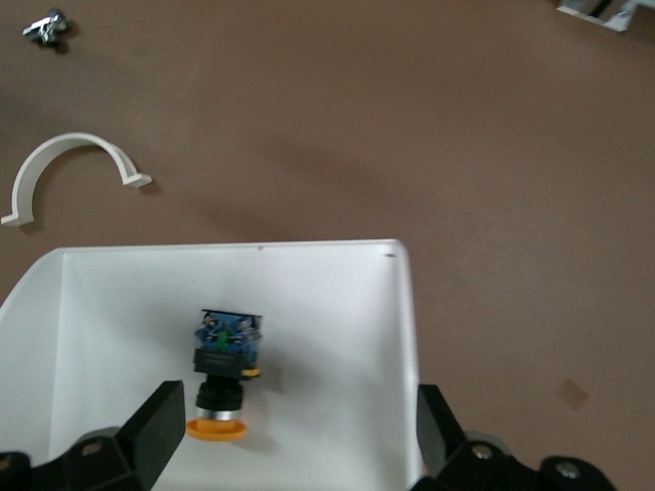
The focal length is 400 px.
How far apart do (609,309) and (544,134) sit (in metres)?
0.22

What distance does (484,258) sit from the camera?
1.531ft

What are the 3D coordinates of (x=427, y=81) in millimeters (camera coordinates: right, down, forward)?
(121, -207, 493)

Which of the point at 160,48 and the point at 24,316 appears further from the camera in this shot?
the point at 160,48

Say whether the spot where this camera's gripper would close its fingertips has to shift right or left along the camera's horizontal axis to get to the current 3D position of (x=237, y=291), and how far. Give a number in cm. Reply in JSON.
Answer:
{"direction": "left", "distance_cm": 5.5}

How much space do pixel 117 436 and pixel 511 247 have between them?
449 mm

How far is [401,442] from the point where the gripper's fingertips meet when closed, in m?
0.11

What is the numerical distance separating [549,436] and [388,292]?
0.33 metres

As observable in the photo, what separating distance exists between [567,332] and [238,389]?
0.38 m

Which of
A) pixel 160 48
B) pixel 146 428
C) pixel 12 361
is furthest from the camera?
pixel 160 48

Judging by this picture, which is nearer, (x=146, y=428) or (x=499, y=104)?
(x=146, y=428)

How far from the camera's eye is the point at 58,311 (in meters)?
0.28

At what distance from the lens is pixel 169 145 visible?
521 mm

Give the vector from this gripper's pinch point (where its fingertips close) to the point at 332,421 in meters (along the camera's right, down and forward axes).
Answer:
(0.012, 0.064, 0.115)

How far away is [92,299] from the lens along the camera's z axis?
0.28 m

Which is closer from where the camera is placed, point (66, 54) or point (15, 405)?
point (15, 405)

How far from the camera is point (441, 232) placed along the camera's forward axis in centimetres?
47.5

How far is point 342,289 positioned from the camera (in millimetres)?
275

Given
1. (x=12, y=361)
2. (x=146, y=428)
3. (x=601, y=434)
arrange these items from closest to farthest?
(x=146, y=428)
(x=12, y=361)
(x=601, y=434)

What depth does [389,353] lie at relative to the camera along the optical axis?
26.0 centimetres

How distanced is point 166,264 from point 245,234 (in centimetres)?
22.2

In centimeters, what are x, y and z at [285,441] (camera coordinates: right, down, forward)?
(-3.3, 14.0, 28.4)

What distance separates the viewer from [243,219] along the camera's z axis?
0.50 m

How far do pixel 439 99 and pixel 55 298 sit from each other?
0.45 meters

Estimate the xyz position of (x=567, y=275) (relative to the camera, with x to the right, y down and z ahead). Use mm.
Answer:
(275, 33, 455)

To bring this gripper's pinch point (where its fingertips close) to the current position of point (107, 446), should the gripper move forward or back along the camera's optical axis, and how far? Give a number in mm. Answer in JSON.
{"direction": "back", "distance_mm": 56}

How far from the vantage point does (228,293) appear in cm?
28.3
